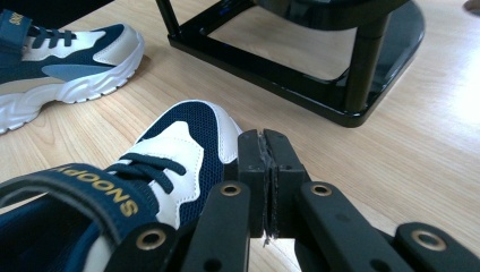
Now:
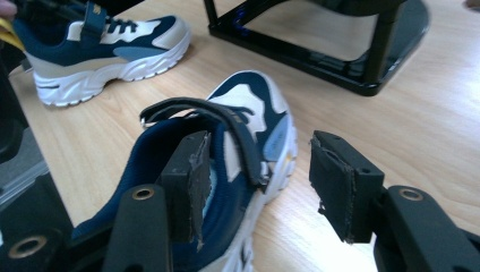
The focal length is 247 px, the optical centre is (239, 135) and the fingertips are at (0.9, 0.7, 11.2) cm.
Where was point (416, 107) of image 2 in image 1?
[409, 142]
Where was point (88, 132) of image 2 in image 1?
[9, 171]
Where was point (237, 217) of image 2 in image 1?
out of view
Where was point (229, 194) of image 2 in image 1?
out of view
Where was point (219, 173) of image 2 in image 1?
out of view
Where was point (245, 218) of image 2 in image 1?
out of view
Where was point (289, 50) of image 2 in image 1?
[258, 66]
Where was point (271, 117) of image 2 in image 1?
[211, 172]
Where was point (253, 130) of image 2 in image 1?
[176, 202]
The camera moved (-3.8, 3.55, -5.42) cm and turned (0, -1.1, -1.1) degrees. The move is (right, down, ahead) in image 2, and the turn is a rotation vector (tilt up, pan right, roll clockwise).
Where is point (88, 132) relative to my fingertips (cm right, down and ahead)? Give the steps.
Match in image 1: (9, 171)
Lens distortion: small
Without the rotation = (9, 171) rotated by (0, 1.1, 1.1) degrees = (17, 166)
Shift in x = 17 − 88 = -71 px
Pixels from centre = 17 − 239 = -222 px
Depth = (focal length × move right − pixels from centre × move ahead) ÷ shift = (247 × (-3.8) − (-222) × (-5.42)) ÷ (-71) = (-938.6 − 1203.24) ÷ (-71) = -2141.84 ÷ (-71) = 30.2 cm
Right of the camera = (x − centre x) × depth ÷ focal length = (88 − 239) × 30.2 ÷ 247 = -18.5 cm
Down from the camera = (y − centre y) × depth ÷ focal length = (132 − 135) × 30.2 ÷ 247 = -0.4 cm
Offset = (right, down, depth) − fingertips = (-18.5, -0.4, 30.2) − (0.9, 0.7, 11.2) = (-19.4, -1.1, 19.0) cm
Would the fingertips close on that exact spot? no
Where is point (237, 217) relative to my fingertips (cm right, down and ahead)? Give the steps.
Match in image 1: out of view, so can't triangulate
Depth by eye ≈ 13.2 cm
Right of the camera = (x − centre x) × depth ÷ focal length = (237 − 239) × 13.2 ÷ 247 = -0.1 cm
Down from the camera = (y − centre y) × depth ÷ focal length = (217 − 135) × 13.2 ÷ 247 = 4.4 cm
Offset = (right, down, depth) − fingertips = (-0.1, 4.4, 13.2) − (0.9, 0.7, 11.2) = (-1.0, 3.7, 2.0) cm
Would the fingertips close on that exact spot? no
